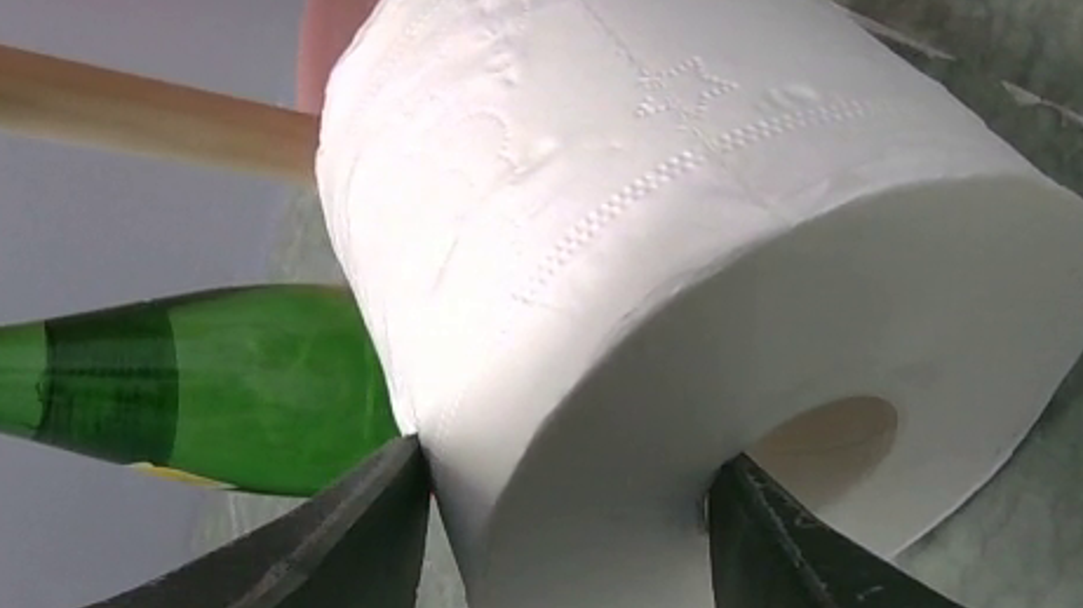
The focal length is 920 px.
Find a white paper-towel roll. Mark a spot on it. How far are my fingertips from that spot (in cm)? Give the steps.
Where the fingertips would meet: at (568, 469), depth ≈ 14.9 cm
White paper-towel roll: at (680, 238), depth ≈ 10.7 cm
Forward = object depth − fingertip depth = 10.7 − 14.9 = -4.2 cm
Right of the fingertips ≈ 1.5 cm
Down from the fingertips ≈ -3.2 cm
Total distance = √(forward² + right² + down²) = √((-4.2)² + 1.5² + (-3.2)²) = 5.5 cm
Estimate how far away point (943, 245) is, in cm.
11.8
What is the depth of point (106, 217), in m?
0.501
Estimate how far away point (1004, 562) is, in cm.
17.9
